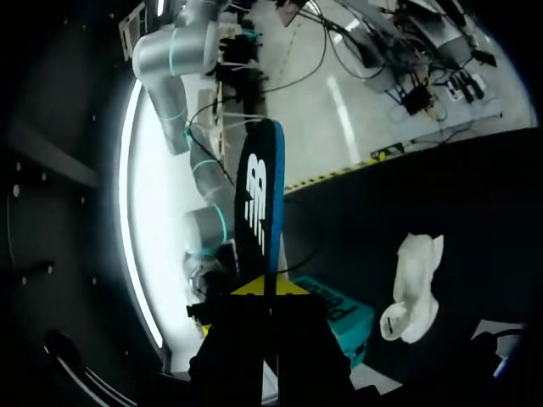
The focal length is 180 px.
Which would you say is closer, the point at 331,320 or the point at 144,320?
the point at 331,320

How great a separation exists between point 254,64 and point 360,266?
152.57 inches

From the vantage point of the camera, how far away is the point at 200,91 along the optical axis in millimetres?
2940

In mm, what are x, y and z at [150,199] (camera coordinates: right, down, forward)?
(-2069, -153, 2534)

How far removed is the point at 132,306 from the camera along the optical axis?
1927 millimetres

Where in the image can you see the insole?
(259, 199)

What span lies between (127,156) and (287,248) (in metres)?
3.17

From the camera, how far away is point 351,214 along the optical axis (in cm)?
50.0

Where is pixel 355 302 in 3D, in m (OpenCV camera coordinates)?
(0.271, 0.305, 0.480)

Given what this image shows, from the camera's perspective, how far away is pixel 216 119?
2.80 m

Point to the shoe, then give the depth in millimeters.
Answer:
(415, 286), 234 millimeters

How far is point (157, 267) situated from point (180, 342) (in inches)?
68.16

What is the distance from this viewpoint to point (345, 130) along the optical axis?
4.325 feet

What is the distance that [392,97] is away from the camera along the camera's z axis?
72.8 centimetres

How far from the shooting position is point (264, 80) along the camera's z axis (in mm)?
2600

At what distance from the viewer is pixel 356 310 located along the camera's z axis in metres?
0.43

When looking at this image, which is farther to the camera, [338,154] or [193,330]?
[193,330]

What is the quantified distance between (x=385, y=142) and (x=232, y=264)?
252.8cm

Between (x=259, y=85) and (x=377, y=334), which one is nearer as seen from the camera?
(x=377, y=334)
